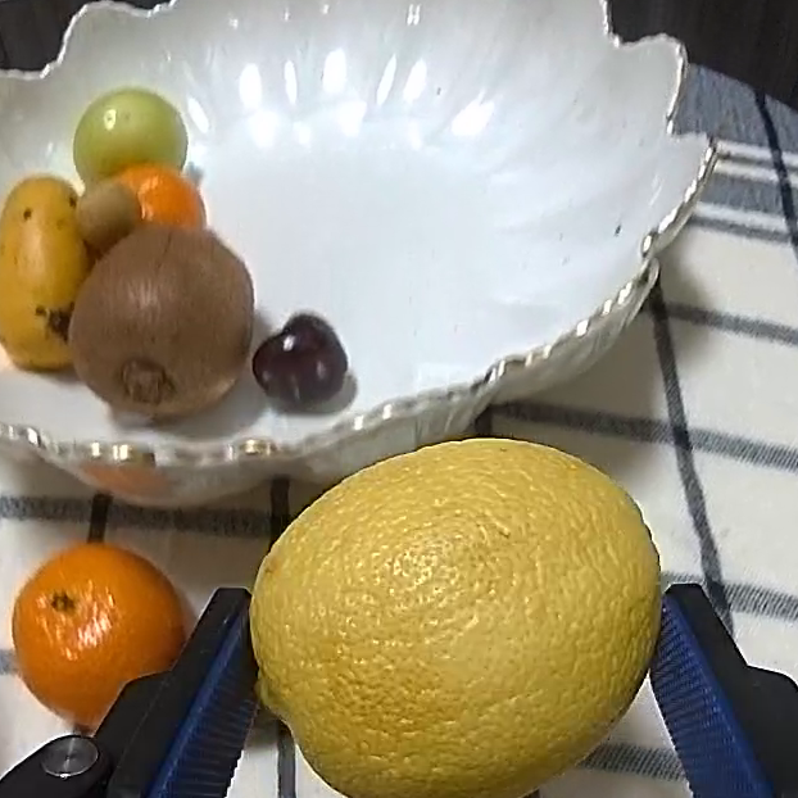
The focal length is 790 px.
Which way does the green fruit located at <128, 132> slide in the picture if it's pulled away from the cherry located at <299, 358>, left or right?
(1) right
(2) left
2
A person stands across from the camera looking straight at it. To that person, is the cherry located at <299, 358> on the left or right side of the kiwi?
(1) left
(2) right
1
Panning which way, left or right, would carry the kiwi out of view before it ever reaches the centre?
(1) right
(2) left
1
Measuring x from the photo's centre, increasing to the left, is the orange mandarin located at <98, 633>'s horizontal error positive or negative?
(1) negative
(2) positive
2
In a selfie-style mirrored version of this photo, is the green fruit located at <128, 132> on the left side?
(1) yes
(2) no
2
